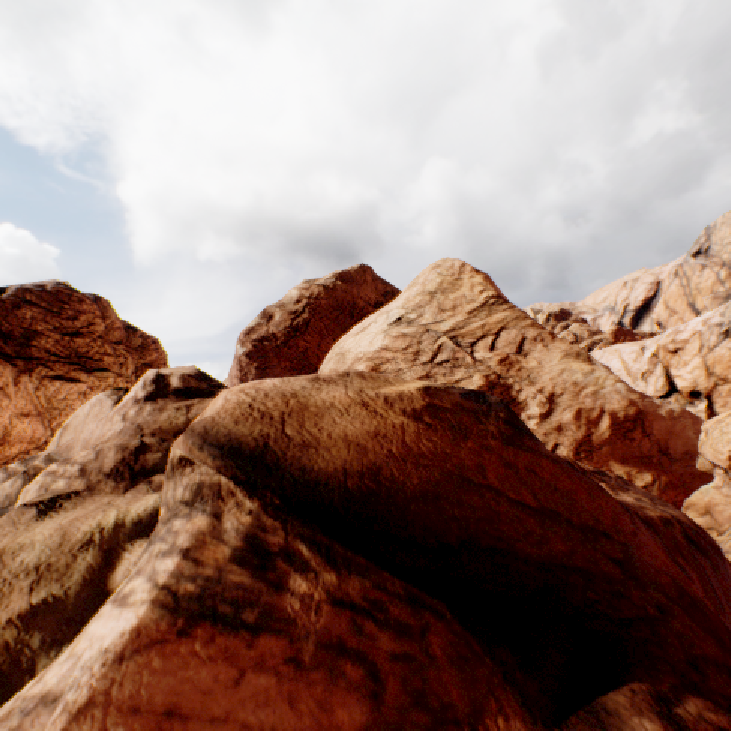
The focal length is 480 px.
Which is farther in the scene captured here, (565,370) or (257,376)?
(257,376)

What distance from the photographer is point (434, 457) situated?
547 centimetres

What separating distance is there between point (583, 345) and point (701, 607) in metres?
78.8

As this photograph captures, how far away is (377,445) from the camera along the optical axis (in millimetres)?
5487

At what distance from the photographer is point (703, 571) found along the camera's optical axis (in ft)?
26.4

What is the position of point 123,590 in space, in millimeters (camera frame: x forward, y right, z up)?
(3971, -2045, -1919)

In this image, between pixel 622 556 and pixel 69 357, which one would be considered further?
pixel 69 357

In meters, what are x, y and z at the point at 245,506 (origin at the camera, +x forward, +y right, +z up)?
(4.89, -1.24, -1.47)

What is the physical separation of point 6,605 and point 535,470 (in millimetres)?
6119

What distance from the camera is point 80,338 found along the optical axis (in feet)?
95.0

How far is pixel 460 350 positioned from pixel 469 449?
2978 centimetres

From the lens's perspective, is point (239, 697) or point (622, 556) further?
point (622, 556)

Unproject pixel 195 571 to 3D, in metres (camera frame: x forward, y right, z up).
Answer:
(4.18, -1.51, -1.85)

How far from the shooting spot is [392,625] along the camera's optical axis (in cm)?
429

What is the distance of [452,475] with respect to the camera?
17.5ft

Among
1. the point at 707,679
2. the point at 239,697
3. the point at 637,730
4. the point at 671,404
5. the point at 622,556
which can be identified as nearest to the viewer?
the point at 239,697

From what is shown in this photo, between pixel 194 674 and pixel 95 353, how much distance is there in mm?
29914

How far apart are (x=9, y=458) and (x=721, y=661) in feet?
94.8

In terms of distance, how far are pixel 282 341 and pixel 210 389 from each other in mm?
46725

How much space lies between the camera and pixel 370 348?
36.1 m

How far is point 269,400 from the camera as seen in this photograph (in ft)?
19.7

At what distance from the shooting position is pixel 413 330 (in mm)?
37235

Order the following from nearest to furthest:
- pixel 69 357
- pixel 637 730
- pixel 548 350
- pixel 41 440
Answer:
pixel 637 730 < pixel 41 440 < pixel 69 357 < pixel 548 350
